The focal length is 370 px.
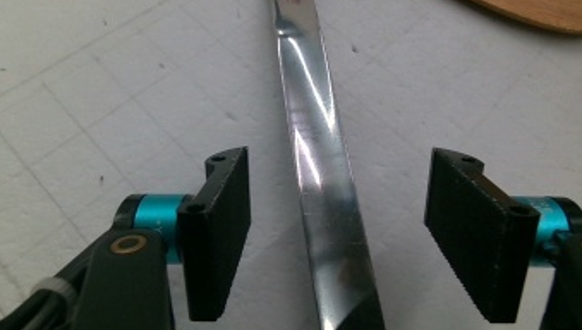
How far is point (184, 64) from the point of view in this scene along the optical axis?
0.465 ft

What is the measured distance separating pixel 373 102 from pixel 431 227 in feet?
0.177

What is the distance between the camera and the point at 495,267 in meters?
0.069

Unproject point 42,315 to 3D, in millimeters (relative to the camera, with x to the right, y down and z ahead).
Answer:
(-41, 25, 62)

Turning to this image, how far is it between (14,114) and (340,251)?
0.388ft

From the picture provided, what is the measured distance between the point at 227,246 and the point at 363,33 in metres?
0.113

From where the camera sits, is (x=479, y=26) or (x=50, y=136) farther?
(x=479, y=26)

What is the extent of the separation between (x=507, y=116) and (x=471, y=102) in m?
0.015

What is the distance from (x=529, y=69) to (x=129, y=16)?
0.166 meters

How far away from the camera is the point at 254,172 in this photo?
12.5 cm

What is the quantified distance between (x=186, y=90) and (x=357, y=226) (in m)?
0.078

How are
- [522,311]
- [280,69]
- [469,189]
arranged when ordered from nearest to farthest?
1. [469,189]
2. [522,311]
3. [280,69]

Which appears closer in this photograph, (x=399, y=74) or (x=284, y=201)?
(x=284, y=201)

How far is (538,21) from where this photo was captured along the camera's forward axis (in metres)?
0.153

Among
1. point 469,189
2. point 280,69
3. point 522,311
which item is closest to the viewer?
point 469,189

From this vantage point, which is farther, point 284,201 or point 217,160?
point 284,201

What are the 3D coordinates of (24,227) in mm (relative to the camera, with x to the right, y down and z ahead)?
(-79, 19, 114)

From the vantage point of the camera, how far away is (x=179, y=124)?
13.1cm

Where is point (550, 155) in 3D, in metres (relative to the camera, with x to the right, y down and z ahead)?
(0.097, -0.003, 0.135)

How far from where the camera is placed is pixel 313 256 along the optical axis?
0.108 meters

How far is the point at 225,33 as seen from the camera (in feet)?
0.490

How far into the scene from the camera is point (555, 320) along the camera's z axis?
2.48 inches

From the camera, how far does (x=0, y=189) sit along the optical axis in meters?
0.118
